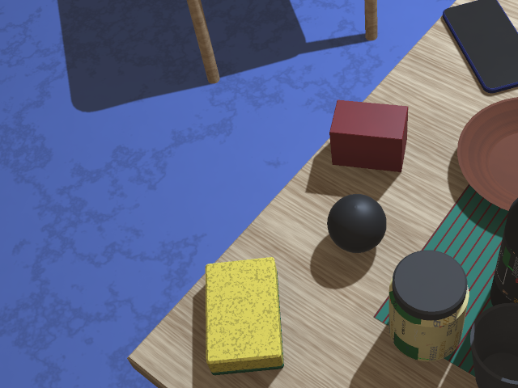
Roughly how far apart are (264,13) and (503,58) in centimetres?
107.0

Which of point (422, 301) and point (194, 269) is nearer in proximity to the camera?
point (422, 301)

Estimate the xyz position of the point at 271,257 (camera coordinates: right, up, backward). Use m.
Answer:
(0.013, -0.064, -0.795)

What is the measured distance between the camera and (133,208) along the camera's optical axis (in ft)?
5.382

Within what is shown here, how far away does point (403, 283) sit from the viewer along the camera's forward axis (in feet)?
2.233

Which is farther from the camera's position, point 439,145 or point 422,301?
point 439,145

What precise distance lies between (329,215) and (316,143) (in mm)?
890

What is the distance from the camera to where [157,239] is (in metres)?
1.589

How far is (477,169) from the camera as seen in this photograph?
0.845 m

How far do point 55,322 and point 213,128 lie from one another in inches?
21.14

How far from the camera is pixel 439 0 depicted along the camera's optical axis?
187.8 cm

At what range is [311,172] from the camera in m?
0.887

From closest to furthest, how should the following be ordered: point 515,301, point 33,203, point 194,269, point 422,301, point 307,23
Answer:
point 422,301
point 515,301
point 194,269
point 33,203
point 307,23

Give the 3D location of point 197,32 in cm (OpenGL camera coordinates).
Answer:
(-13.1, 34.5, -168.9)

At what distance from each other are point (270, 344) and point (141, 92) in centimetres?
118.8

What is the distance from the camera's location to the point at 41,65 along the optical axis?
6.325 feet

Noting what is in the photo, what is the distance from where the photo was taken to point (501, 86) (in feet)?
2.992
